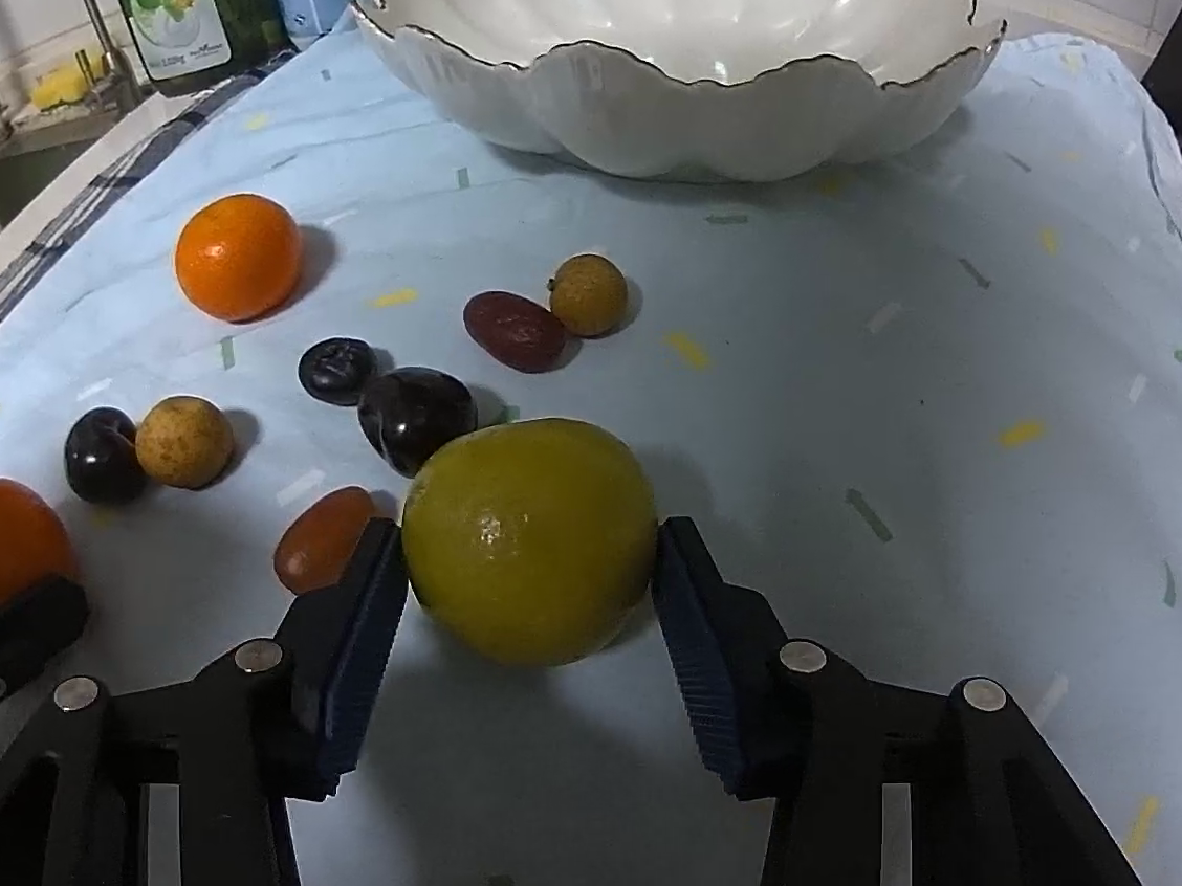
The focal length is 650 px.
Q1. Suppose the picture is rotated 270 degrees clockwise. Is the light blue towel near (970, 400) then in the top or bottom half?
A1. top

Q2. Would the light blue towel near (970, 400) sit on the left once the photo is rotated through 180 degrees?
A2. yes

